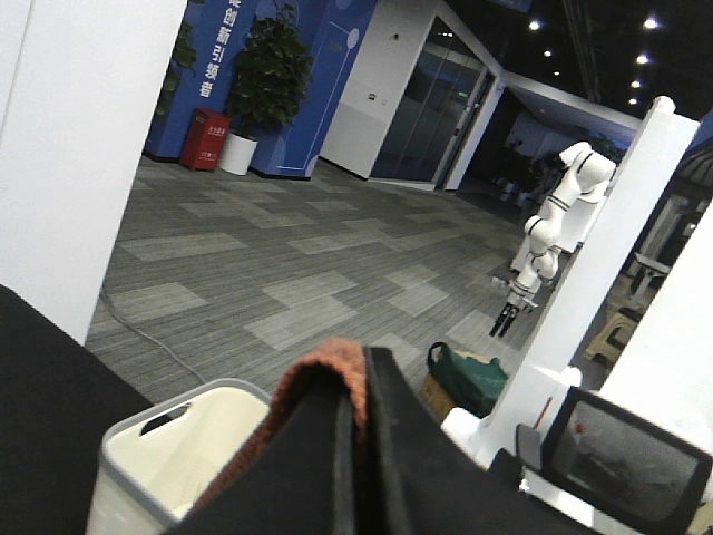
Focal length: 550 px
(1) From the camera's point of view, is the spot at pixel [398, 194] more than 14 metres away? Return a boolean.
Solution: false
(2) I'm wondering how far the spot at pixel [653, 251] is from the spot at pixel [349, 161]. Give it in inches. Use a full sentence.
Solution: The 3D distance between the spot at pixel [349, 161] and the spot at pixel [653, 251] comes to 148.6 inches.
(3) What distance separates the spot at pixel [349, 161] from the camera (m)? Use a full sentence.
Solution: In camera coordinates, the spot at pixel [349, 161] has a depth of 7.406 metres.
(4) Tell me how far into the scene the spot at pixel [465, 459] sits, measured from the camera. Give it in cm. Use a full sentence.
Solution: The range from the camera to the spot at pixel [465, 459] is 7.6 centimetres.
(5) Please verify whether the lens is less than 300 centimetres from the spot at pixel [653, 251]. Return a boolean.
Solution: false
